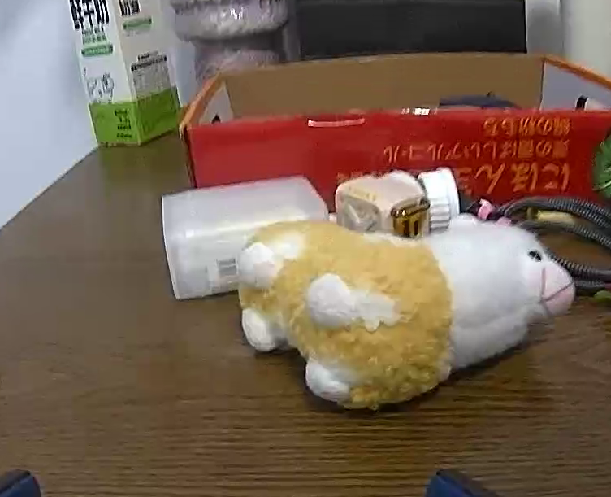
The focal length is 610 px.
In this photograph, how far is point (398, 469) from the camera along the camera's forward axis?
0.197 metres

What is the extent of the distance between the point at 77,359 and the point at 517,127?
0.929 ft

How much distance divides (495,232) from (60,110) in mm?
753

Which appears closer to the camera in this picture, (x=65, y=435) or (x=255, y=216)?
(x=65, y=435)

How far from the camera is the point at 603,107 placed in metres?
0.451

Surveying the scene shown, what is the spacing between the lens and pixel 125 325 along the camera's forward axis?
0.295 meters

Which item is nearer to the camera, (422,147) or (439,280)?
(439,280)

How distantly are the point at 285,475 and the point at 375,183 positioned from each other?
17.9 cm

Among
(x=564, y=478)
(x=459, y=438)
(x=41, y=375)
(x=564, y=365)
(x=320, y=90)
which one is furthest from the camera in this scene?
(x=320, y=90)

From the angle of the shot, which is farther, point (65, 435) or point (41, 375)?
point (41, 375)

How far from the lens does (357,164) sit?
0.368 meters

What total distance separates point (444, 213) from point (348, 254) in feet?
0.430

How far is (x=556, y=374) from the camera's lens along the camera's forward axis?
9.24 inches

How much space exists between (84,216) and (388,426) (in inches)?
12.37

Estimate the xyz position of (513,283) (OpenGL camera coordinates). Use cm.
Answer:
(8.1, -1.2, -22.7)

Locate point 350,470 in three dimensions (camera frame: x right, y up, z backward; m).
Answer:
(0.016, -0.075, -0.198)

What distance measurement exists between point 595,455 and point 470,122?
0.220m

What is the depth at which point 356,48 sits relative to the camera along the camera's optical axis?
65.3 centimetres

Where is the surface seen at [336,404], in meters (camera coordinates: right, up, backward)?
(0.013, -0.060, -0.230)

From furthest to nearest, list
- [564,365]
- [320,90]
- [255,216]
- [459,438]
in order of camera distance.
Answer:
[320,90]
[255,216]
[564,365]
[459,438]

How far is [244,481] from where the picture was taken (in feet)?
0.646

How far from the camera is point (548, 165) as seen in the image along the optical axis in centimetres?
36.6

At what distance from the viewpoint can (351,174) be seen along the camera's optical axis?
0.370 m
